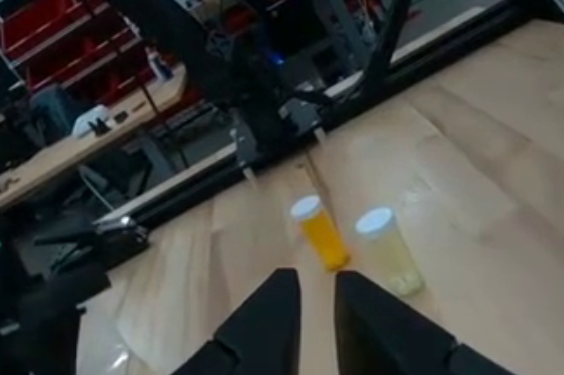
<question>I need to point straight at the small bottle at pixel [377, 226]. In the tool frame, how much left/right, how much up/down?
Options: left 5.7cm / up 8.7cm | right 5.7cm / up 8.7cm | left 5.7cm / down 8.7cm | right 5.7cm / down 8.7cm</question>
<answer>right 5.7cm / down 8.7cm</answer>
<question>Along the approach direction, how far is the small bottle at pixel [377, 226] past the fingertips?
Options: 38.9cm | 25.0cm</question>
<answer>25.0cm</answer>
